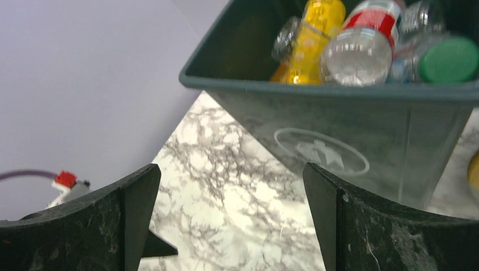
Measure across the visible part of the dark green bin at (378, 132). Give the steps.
Physical size: about 32.0 cm
Opposite edges: (203, 39), (448, 157)
Size in the image = sqrt((448 - 203)^2 + (157 - 39)^2) = 272 px
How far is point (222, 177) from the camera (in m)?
0.653
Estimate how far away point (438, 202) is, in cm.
39.7
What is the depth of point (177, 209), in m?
0.672
